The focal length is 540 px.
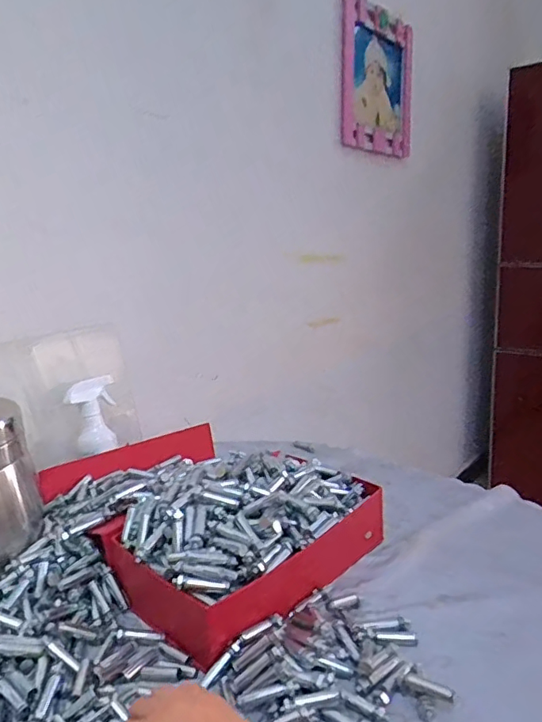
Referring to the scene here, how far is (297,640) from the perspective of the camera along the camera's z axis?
526 mm

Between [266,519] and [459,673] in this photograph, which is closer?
[459,673]

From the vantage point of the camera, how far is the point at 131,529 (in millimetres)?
618

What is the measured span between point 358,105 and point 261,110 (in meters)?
0.26

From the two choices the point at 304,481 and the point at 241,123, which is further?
the point at 241,123

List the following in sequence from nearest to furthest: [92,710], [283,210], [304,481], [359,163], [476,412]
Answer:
[92,710] → [304,481] → [359,163] → [283,210] → [476,412]

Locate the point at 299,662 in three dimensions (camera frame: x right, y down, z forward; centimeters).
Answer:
(2.6, 28.1, 50.6)

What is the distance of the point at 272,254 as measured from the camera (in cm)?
158.2

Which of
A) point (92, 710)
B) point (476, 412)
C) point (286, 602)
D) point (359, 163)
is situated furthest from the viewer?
point (476, 412)

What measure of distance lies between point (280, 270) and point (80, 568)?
111.5cm

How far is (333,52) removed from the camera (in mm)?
1286

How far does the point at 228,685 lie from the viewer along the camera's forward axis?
504mm

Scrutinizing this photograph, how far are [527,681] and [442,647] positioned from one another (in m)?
0.08

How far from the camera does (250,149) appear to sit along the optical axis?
1498mm

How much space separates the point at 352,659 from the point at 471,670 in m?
0.11

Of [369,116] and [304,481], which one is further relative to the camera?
[369,116]

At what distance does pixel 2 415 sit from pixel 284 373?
1.13m

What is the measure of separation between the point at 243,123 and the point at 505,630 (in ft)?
4.39

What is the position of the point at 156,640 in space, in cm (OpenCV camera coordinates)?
(-11.8, 28.9, 56.1)

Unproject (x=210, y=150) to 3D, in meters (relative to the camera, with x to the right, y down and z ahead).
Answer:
(-0.173, -0.601, 1.531)

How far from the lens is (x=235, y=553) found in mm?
557

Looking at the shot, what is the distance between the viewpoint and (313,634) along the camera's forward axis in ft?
1.74

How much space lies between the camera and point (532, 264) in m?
2.01
